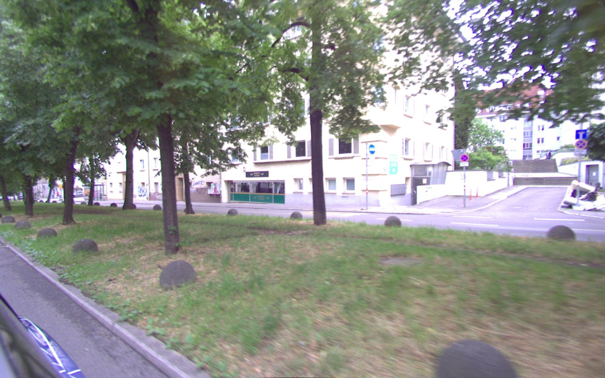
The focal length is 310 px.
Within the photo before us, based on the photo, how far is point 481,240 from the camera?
614cm

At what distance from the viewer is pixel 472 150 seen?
64505mm

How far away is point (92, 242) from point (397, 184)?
18103mm

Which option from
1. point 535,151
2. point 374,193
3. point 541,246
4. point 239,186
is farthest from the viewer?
point 535,151

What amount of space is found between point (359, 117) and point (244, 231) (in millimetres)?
4103

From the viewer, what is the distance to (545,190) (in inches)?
1052

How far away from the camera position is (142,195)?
42.4 metres

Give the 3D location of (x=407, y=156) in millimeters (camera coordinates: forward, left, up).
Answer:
(23180, -8106, 2259)

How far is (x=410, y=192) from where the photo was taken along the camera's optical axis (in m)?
23.1

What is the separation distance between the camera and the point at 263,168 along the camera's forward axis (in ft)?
86.7

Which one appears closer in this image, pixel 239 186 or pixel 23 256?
pixel 23 256

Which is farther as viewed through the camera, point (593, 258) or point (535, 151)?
point (535, 151)

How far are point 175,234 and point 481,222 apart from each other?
1060 centimetres

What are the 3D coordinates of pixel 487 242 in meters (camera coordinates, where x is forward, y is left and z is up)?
(5.90, -3.56, -1.00)

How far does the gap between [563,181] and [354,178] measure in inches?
1012

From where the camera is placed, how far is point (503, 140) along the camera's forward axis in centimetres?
7819

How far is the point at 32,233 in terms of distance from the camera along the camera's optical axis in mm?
10433

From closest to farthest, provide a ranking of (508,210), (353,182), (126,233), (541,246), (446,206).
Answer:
(541,246) → (126,233) → (508,210) → (446,206) → (353,182)

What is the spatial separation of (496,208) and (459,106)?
40.5ft

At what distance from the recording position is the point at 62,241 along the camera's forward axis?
8.45m

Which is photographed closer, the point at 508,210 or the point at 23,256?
the point at 23,256

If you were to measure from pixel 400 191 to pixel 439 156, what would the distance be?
8.90 m

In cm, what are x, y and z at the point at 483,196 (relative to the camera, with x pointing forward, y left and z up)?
(2279, -1344, -59)
